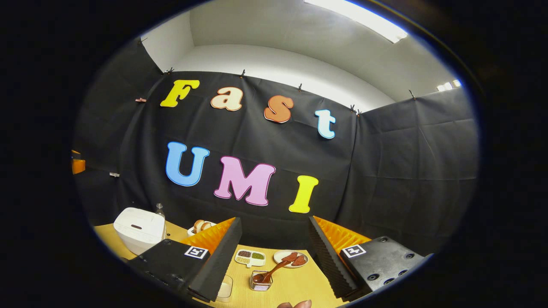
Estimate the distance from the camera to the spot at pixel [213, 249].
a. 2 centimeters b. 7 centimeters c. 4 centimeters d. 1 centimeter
b
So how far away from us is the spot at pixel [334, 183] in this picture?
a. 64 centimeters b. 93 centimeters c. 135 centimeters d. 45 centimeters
b
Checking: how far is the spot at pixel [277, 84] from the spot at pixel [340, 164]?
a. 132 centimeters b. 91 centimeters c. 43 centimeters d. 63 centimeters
b
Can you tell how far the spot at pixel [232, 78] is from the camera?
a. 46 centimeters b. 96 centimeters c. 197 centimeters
b
